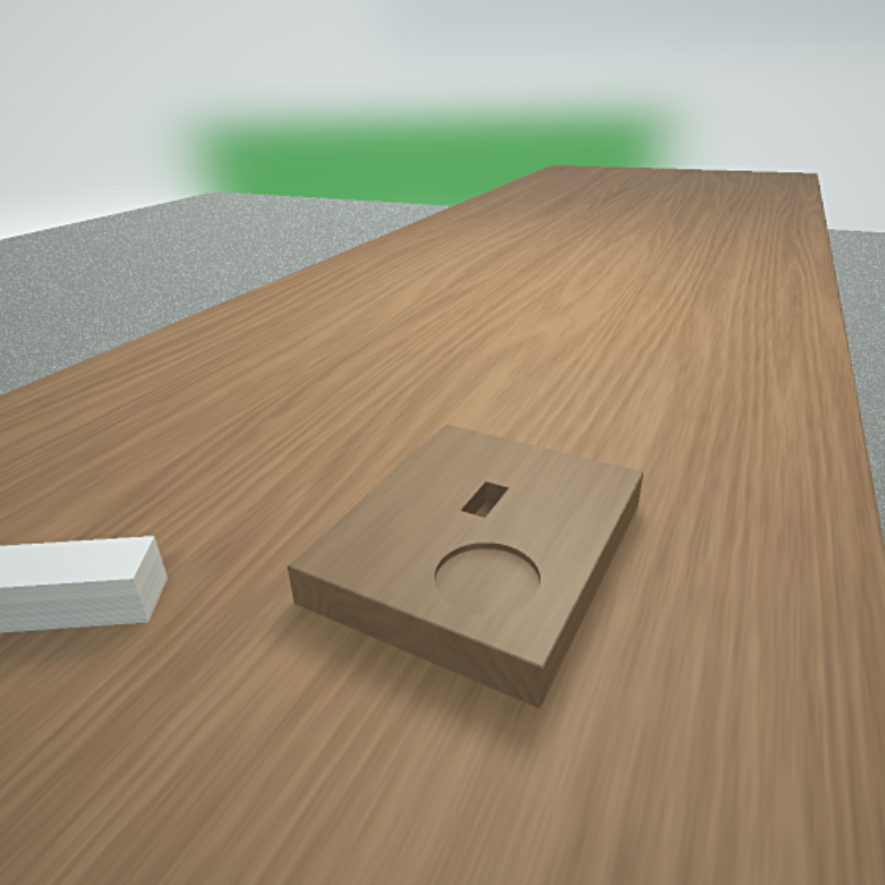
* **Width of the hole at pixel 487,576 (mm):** 39
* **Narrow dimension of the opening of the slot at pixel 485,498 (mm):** 12
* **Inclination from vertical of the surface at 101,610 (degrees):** 0
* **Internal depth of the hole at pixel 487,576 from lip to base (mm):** 3
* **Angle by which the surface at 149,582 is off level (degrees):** 90
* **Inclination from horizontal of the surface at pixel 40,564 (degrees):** 0
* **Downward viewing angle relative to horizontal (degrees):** 30
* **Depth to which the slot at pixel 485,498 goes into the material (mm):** 11
